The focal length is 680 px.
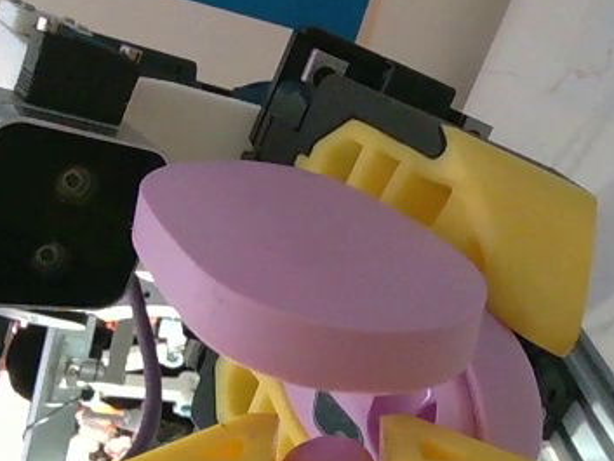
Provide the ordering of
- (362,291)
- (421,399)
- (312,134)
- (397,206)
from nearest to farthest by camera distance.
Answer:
(362,291)
(421,399)
(397,206)
(312,134)

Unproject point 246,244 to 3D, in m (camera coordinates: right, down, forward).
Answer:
(-0.007, 0.002, 0.081)

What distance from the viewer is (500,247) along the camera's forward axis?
10.6 cm

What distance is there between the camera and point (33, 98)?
0.142 meters

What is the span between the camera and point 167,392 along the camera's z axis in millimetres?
1421

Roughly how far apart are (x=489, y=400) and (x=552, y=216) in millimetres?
37

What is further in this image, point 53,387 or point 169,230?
point 53,387

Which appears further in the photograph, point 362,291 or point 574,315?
point 574,315

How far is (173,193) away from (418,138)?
0.159 ft

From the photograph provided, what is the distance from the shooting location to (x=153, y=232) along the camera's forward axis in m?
0.084

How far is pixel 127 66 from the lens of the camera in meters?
0.150

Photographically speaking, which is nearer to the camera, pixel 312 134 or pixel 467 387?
pixel 467 387

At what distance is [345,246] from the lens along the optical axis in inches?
3.40

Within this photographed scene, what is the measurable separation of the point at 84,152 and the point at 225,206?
0.209 ft

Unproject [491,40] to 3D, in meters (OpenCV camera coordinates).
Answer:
(0.210, -0.216, 0.760)

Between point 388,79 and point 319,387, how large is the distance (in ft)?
0.369

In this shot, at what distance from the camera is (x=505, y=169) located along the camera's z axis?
0.373 ft

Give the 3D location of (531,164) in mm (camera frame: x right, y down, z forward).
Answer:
(40, -12, 121)

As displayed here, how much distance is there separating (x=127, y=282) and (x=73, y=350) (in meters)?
0.939

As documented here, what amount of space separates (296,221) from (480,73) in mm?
677

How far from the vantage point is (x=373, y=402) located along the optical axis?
4.17 inches

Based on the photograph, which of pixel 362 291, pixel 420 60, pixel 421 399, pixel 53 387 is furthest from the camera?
pixel 53 387

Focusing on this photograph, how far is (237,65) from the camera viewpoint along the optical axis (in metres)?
0.745
